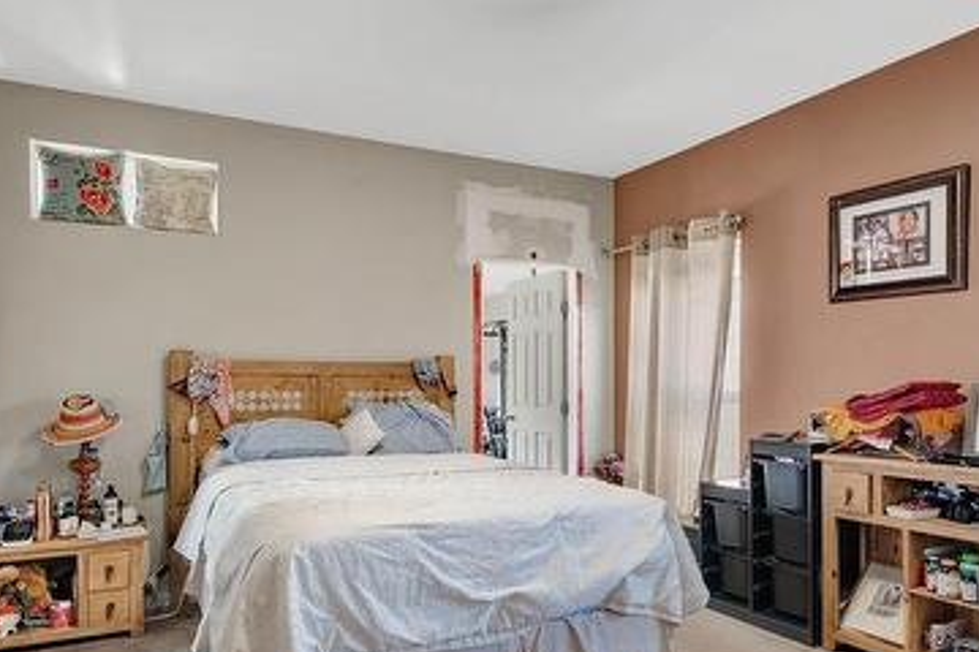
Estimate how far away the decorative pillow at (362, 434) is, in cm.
419.1
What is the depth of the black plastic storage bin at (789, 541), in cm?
363.8
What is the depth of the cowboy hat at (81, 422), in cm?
364.6
